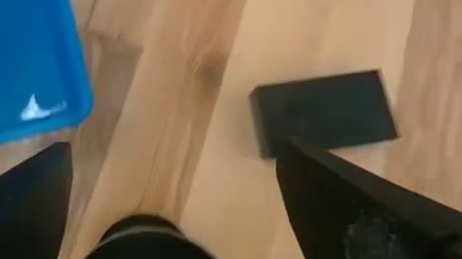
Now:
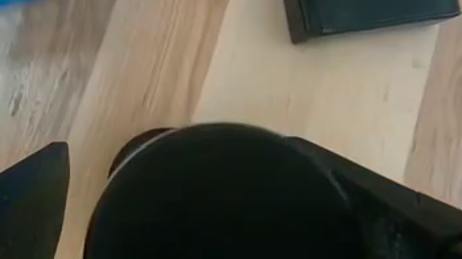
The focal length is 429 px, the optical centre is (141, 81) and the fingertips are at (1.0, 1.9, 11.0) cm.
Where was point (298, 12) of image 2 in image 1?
[265, 136]
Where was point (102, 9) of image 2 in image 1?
[106, 130]
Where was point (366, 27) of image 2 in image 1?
[322, 147]
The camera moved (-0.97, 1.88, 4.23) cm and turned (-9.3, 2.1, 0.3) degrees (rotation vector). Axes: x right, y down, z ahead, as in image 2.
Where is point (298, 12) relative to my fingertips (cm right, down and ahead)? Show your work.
In image 1: (265, 136)
Lens distortion: small
Corrected for the turn = (265, 136) rotated by (9.3, -2.1, -0.3) degrees = (247, 65)
Shift in y = 65 − 12 = 53 px
Pixels from centre = 65 − 81 = -16 px
Depth = (focal length × move down − pixels from centre × move ahead) / shift = (429 × 1.88 − (-16) × 4.23) / 53 = (806.52 − (-67.68)) / 53 = 874.2 / 53 = 16.5 cm
Right of the camera = (x − centre x) × depth / focal length = (298 − 141) × 16.5 / 429 = 6.0 cm
Down from the camera = (y − centre y) × depth / focal length = (12 − 81) × 16.5 / 429 = -2.7 cm
Offset = (right, down, depth) − fingertips = (6.0, -2.7, 16.5) − (1.0, 1.9, 11.0) = (5.0, -4.6, 5.5) cm
If I closed now, would that point be between the fingertips? no
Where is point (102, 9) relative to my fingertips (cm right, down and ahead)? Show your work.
In image 1: (106, 130)
Lens distortion: small
Corrected for the turn = (106, 130) rotated by (9.3, -2.1, -0.3) degrees = (90, 60)
Shift in y = 60 − 9 = 51 px
Pixels from centre = 60 − 81 = -21 px
Depth = (focal length × move down − pixels from centre × move ahead) / shift = (429 × 1.88 − (-21) × 4.23) / 51 = (806.52 − (-88.83)) / 51 = 895.35 / 51 = 17.6 cm
Right of the camera = (x − centre x) × depth / focal length = (102 − 141) × 17.6 / 429 = -1.6 cm
Down from the camera = (y − centre y) × depth / focal length = (9 − 81) × 17.6 / 429 = -3.0 cm
Offset = (right, down, depth) − fingertips = (-1.6, -3.0, 17.6) − (1.0, 1.9, 11.0) = (-2.6, -4.9, 6.6) cm
If I closed now, would that point be between the fingertips? no
